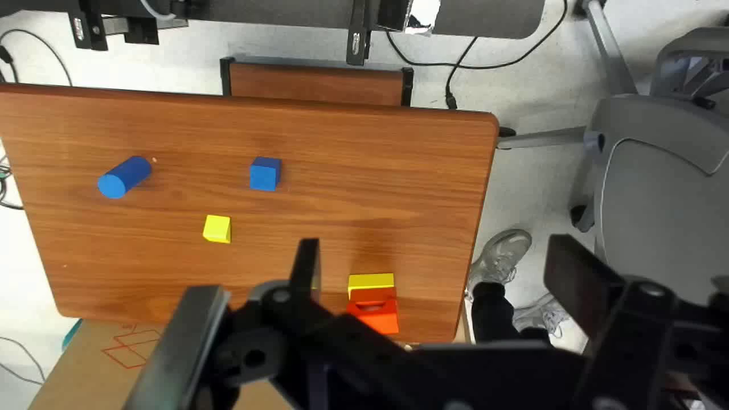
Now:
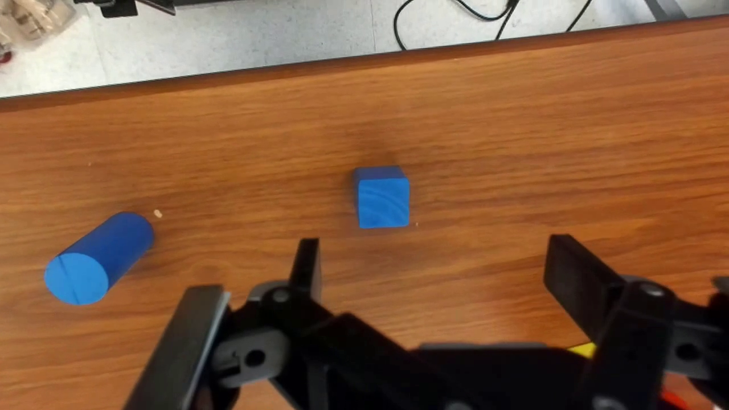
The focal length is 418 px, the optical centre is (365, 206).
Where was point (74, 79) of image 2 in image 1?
hidden
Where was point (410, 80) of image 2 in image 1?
[288, 118]
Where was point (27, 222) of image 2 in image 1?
[88, 151]
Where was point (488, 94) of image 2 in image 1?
[329, 132]
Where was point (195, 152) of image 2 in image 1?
[176, 133]
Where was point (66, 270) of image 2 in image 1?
[107, 181]
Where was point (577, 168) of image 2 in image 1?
[377, 178]
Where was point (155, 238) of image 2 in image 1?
[151, 172]
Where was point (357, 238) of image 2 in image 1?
[256, 192]
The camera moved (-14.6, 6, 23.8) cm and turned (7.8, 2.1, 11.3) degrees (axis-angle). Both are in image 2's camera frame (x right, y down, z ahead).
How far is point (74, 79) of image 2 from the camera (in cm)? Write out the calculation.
Same point in image 1: hidden, so can't triangulate
Depth by eye ~ 90.1 cm
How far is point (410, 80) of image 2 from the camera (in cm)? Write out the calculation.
Same point in image 1: (288, 118)
Lens distortion: small
Without the rotation = (288, 118) rotated by (-7.8, -2.1, -11.3) degrees = (263, 193)
Parallax in x = 263 - 410 = -147 px
Pixels from centre = 263 - 365 = -102 px
Depth = (focal length * move right - pixels from centre * move ahead) / parallax = (418 * (-14.6) - (-102) * 23.8) / (-147) = (-6102.8 - (-2427.6)) / (-147) = -3675.2 / (-147) = 25.0 cm
